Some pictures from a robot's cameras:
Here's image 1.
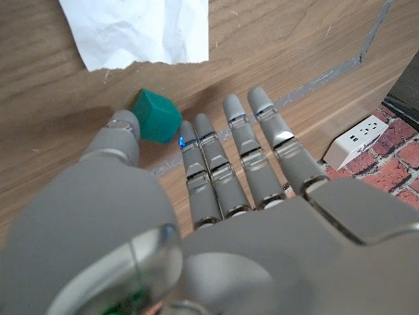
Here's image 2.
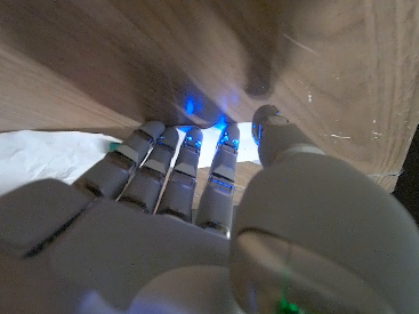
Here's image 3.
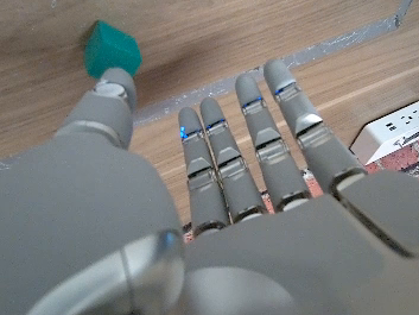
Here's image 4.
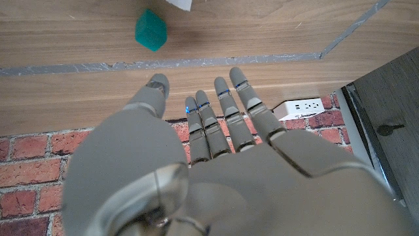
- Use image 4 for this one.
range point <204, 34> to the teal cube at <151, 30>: 2.9 inches
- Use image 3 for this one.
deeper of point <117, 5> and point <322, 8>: point <322, 8>
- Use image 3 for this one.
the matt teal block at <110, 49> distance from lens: 6.1 inches
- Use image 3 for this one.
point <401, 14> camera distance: 11.1 inches
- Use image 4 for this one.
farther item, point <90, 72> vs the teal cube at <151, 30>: point <90, 72>
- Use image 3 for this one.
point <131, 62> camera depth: 6.5 inches
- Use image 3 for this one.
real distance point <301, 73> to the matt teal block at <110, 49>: 8.1 inches
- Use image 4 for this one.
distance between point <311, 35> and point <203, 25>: 6.8 inches
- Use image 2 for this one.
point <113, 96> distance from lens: 6.4 inches
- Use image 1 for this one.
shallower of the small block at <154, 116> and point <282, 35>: the small block at <154, 116>
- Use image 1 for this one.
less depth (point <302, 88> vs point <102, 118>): point <102, 118>
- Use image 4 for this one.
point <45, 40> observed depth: 6.7 inches
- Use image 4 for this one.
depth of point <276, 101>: 18.6 inches
